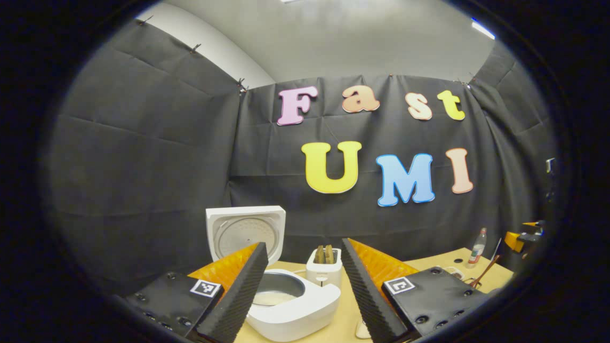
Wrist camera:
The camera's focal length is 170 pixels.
Pixel (430, 230) appears at a camera distance of 74 cm.
Measured from the camera, pixel (301, 249) is 92 cm away.
In this image, the depth of pixel (270, 75) is roughly 308 cm.
When pixel (231, 128) and pixel (321, 192) are compared by distance to the camera, the closer is pixel (321, 192).
The camera's distance to pixel (221, 112) comes out to 116 cm.
The z-distance from the camera to pixel (267, 52) is 239 cm.
The actual distance between pixel (270, 75) and pixel (321, 192) is close to 335 cm.
